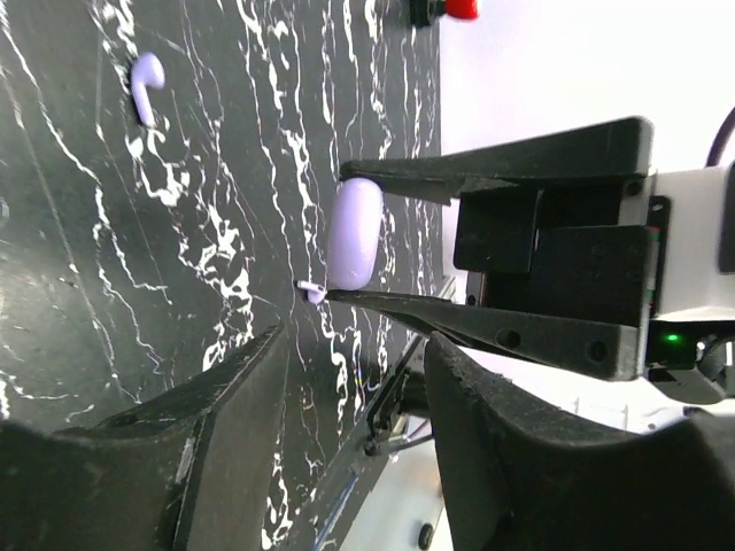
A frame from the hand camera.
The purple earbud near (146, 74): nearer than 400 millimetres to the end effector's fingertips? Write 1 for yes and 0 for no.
1
